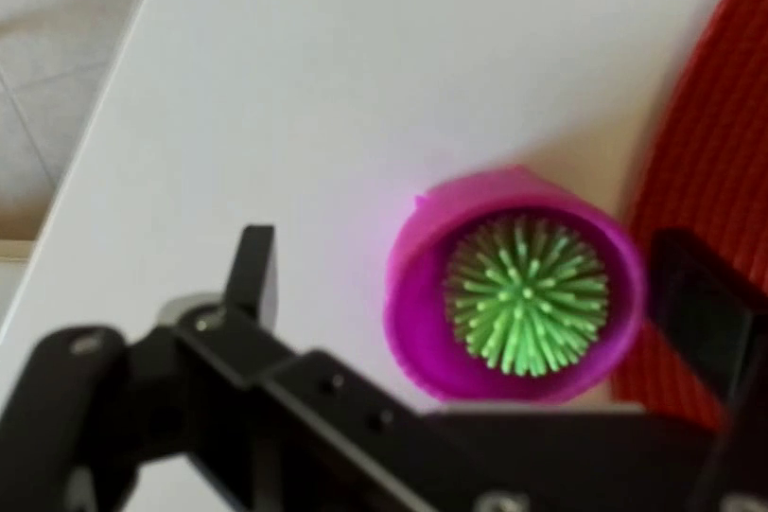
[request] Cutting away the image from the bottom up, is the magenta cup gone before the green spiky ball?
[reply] No.
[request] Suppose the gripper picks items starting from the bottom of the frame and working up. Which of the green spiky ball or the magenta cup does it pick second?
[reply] The magenta cup.
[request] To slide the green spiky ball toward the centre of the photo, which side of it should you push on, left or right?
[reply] Right.
